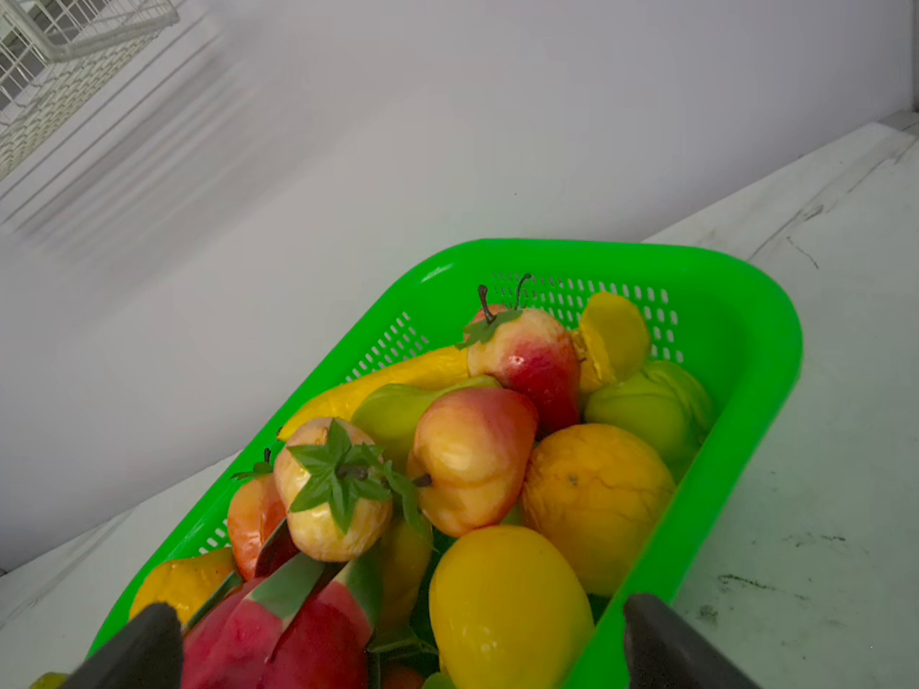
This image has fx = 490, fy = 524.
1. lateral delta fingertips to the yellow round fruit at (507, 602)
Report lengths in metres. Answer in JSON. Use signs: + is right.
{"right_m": 0.040}
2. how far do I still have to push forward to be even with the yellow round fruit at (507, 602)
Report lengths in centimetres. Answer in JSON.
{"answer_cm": 4.8}
